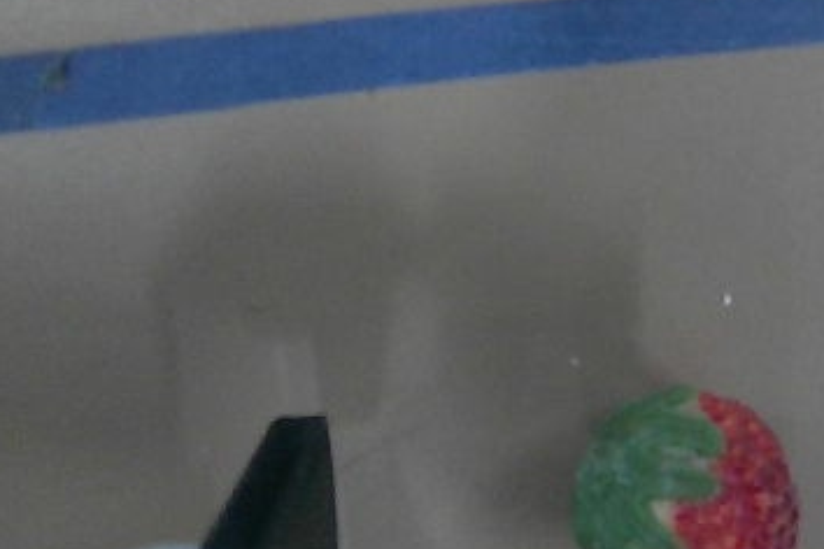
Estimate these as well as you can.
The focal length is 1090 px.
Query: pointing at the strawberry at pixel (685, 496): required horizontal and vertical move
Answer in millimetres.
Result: 5 millimeters to the right and 1 millimeter down
